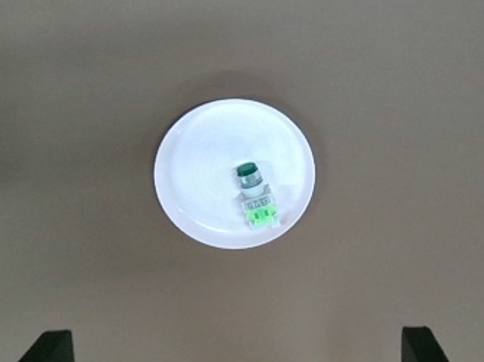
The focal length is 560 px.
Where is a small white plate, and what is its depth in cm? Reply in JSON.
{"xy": [225, 133], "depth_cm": 63.4}
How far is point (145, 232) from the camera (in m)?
0.670
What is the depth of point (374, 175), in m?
0.666
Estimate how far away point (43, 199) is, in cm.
64.9
